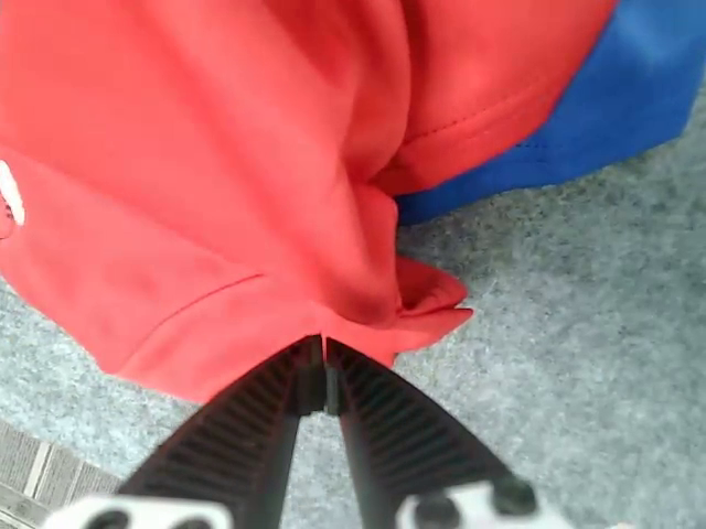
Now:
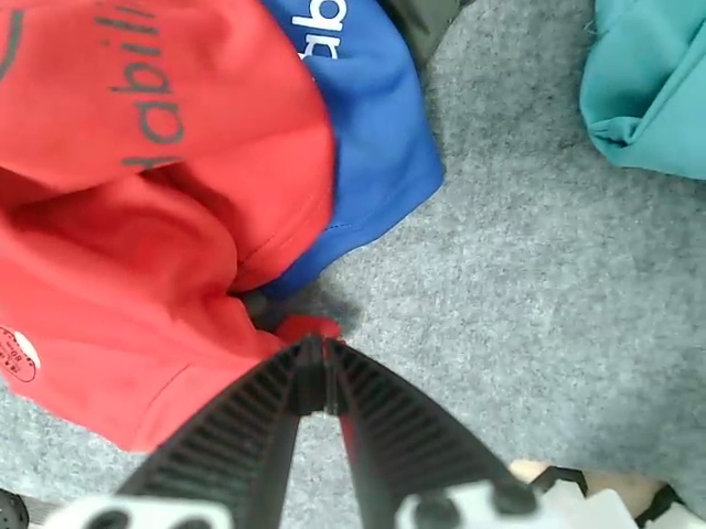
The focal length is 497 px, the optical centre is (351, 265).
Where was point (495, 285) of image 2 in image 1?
[688, 295]
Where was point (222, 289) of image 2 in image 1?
[366, 173]
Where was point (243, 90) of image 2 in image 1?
out of view
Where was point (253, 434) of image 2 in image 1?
on the gripper
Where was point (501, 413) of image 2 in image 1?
[624, 461]
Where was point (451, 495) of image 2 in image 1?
on the gripper
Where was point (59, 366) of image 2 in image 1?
[50, 229]
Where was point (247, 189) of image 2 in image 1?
[471, 18]
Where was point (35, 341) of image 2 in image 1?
[29, 181]
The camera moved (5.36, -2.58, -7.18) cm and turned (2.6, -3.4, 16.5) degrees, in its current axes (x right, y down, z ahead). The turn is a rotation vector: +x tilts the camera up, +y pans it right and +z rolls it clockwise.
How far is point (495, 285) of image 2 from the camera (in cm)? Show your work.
Match in image 1: (688, 295)
Lens distortion: small
Without the rotation = (688, 295) rotated by (-2.6, 3.4, -16.5) degrees = (730, 214)
Shift in x = 730 − 495 = 235 px
Pixels from centre = 730 − 351 = 379 px
Depth = (focal length × move right − pixels from centre × move ahead) ÷ shift = (497 × 5.36 − 379 × (-7.18)) ÷ 235 = (2663.92 − (-2721.22)) ÷ 235 = 5385.14 ÷ 235 = 22.9 cm
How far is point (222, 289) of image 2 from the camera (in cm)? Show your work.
Match in image 1: (366, 173)
Lens distortion: small
Without the rotation = (366, 173) rotated by (-2.6, 3.4, -16.5) degrees = (372, 191)
Shift in x = 372 − 222 = 150 px
Pixels from centre = 372 − 351 = 21 px
Depth = (focal length × move right − pixels from centre × move ahead) ÷ shift = (497 × 5.36 − 21 × (-7.18)) ÷ 150 = (2663.92 − (-150.78)) ÷ 150 = 2814.7 ÷ 150 = 18.8 cm
